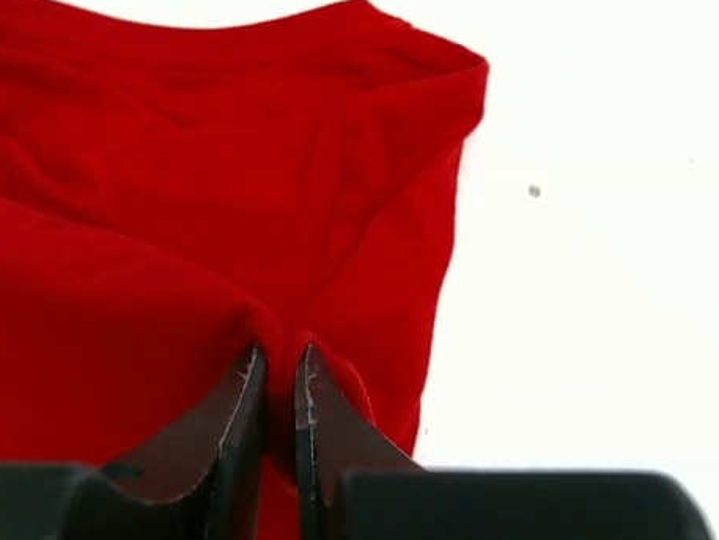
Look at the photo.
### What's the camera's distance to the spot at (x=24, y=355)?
about 171 mm

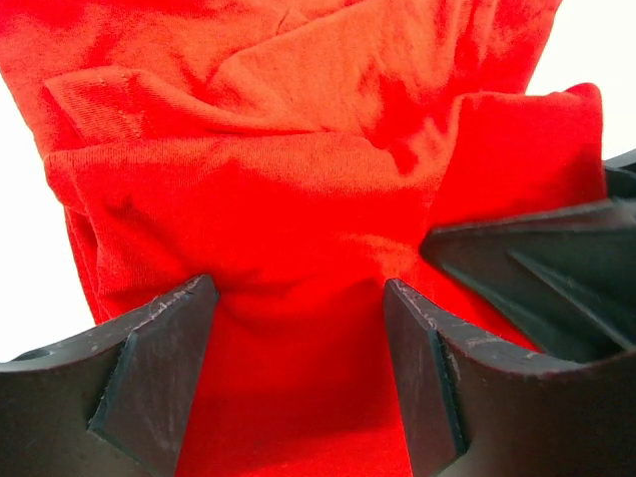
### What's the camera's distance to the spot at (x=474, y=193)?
about 158 mm

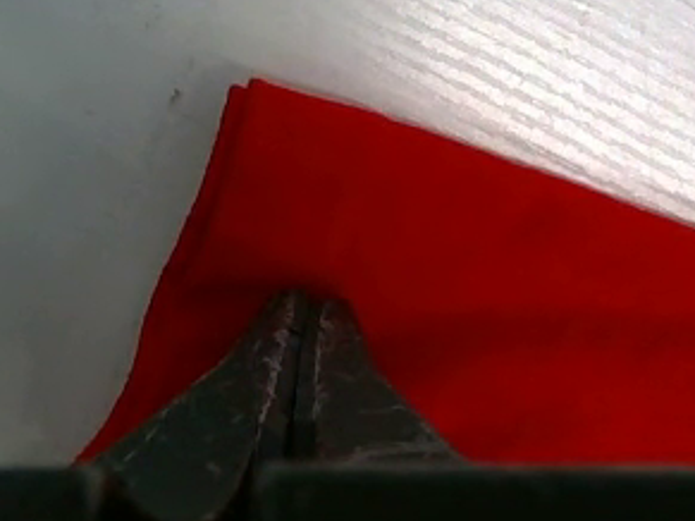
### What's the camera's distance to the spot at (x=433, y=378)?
about 157 mm

